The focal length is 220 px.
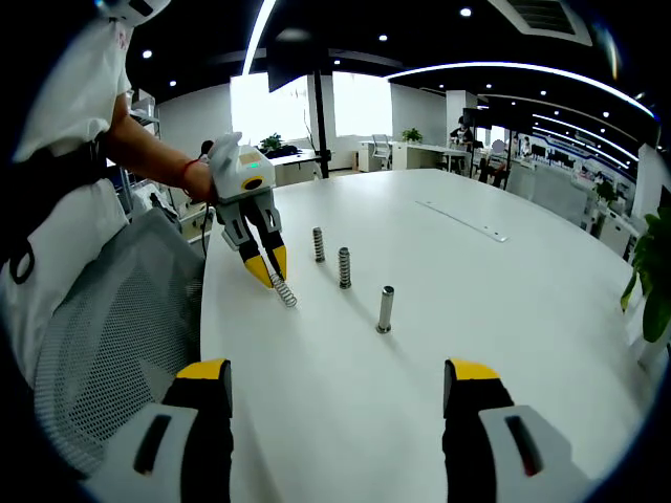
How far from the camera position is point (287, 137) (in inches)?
157.07

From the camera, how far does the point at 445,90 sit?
4.202 meters

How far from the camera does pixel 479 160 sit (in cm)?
365.7

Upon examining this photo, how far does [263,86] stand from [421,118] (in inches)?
162.82

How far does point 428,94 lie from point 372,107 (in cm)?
198.3

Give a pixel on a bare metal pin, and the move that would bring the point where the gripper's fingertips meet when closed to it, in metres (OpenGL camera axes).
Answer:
(385, 309), offset (0.043, 0.011, -0.093)

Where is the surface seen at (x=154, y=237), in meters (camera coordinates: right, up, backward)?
(-0.320, 0.040, -0.284)

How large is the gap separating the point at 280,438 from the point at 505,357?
243mm

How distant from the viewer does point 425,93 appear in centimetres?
451.4

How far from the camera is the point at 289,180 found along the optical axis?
113.49 inches

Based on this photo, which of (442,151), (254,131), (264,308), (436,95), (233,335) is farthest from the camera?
(436,95)

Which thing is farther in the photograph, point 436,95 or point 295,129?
point 436,95

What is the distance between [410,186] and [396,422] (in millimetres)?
793

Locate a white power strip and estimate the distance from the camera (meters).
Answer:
[462, 220], 0.489 meters

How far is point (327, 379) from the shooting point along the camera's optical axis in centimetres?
18.9

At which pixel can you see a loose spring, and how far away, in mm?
(283, 292), 276 mm

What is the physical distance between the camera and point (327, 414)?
0.518ft

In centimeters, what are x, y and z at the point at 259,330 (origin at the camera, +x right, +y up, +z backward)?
(-9.5, -8.4, -24.3)

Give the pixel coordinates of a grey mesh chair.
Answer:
(114, 313)

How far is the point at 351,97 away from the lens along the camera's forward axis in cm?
406.6

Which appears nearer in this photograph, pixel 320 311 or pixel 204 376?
pixel 204 376
